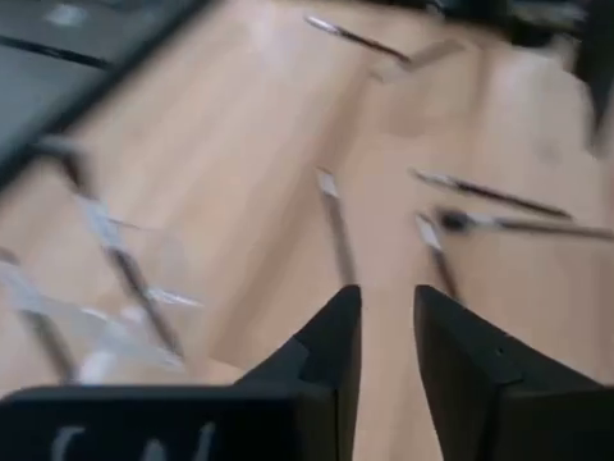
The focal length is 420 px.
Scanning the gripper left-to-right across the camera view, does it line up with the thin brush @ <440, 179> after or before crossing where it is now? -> after
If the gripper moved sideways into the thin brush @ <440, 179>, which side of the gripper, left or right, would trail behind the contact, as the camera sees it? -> left
